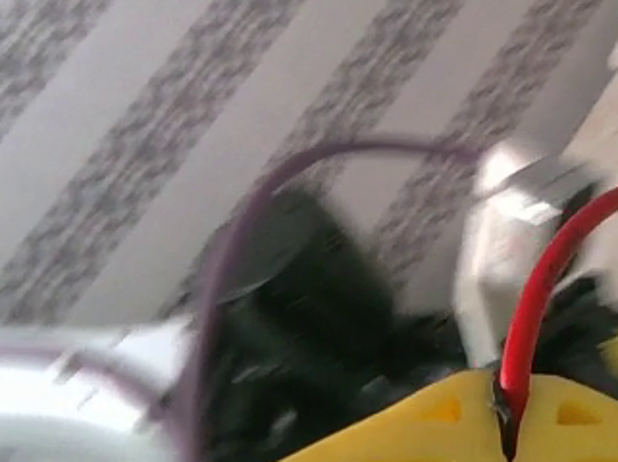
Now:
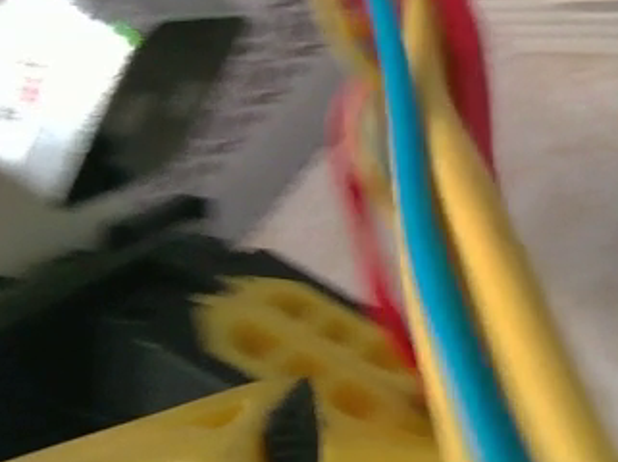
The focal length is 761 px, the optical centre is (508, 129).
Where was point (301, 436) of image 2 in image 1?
on the gripper
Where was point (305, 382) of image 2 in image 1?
on the gripper
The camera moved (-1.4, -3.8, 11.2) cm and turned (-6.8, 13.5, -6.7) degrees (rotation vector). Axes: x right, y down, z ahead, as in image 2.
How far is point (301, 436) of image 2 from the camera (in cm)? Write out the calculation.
Match in image 1: it moves with the camera, so can't triangulate
Estimated depth: about 9.0 cm
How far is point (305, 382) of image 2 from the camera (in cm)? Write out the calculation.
Match in image 1: it moves with the camera, so can't triangulate
Estimated depth: about 9.2 cm
